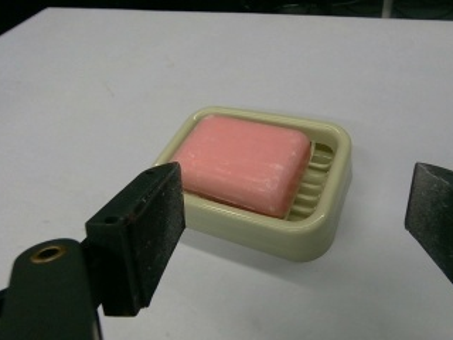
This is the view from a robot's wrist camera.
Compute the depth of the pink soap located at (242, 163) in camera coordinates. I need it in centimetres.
17.8
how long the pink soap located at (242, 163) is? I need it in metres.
0.078
